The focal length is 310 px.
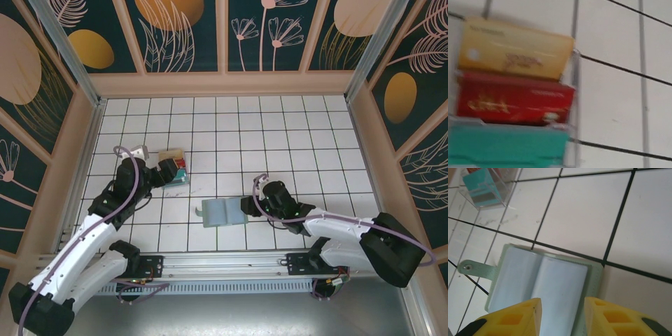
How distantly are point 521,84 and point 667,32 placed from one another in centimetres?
27.4

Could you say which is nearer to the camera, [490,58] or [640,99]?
[490,58]

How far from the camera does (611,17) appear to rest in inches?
15.39

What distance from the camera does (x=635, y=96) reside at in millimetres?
357

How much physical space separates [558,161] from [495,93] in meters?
0.073

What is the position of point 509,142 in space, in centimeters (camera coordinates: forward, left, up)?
(23.0, 3.7, -4.3)

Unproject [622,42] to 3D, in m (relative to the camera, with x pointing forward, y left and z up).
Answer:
(0.382, -0.080, 0.052)

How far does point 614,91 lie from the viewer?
1.138 feet

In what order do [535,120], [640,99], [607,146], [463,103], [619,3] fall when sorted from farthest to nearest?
[619,3]
[640,99]
[607,146]
[535,120]
[463,103]

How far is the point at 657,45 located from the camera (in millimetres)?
408

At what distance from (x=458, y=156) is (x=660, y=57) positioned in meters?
0.287

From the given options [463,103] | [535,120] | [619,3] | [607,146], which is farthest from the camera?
[619,3]

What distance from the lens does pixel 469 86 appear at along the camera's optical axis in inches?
8.91

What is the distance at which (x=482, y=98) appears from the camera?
0.232 meters

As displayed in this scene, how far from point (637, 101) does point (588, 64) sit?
0.242 ft

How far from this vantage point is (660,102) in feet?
1.215

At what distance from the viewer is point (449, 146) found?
21.9 centimetres

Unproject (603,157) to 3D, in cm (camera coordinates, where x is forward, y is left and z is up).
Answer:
(31.0, -4.5, -7.5)

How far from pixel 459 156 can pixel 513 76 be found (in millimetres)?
74

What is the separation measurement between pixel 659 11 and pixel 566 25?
0.164 m

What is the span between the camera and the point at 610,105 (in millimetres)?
338

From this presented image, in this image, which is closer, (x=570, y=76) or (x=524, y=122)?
(x=524, y=122)

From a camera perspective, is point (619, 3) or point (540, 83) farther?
point (619, 3)
